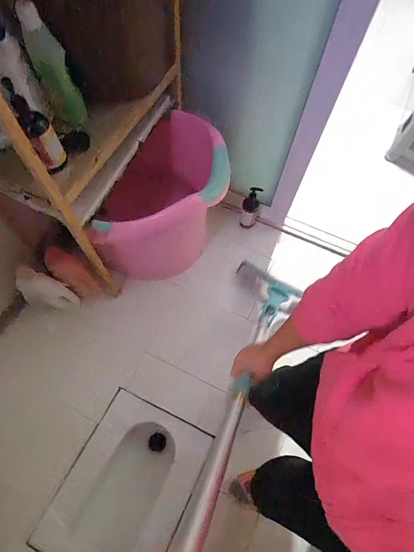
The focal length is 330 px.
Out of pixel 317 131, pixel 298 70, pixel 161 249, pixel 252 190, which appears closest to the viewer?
pixel 298 70

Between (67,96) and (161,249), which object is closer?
(67,96)

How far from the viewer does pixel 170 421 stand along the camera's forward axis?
1151 millimetres

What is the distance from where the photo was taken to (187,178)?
1.071 meters

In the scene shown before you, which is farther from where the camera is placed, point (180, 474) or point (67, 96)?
point (180, 474)

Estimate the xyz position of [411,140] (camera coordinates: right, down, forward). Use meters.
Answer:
(1.012, -0.665, 1.659)

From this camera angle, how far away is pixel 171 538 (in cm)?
92.3

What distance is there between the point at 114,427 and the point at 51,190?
34.60 inches

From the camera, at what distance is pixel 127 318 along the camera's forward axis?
4.710ft

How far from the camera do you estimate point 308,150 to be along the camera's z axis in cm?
111.1

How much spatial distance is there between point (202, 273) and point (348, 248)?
0.667 metres

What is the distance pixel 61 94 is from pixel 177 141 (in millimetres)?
305

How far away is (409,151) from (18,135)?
1768 millimetres

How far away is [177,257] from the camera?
57.77 inches

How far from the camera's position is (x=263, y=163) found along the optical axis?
3.721 ft

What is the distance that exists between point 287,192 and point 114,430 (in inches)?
44.98

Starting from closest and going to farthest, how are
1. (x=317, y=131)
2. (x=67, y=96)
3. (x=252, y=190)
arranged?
(x=67, y=96)
(x=317, y=131)
(x=252, y=190)

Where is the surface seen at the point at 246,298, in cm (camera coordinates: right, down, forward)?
(16.8, 9.9, 138.2)

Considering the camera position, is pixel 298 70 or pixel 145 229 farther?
pixel 145 229

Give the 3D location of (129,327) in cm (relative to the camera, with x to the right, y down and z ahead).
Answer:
(-35.1, 23.5, 144.9)

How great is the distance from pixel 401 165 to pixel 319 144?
88.8 centimetres

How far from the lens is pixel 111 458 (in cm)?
120.0

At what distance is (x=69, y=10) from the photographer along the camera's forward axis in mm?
690
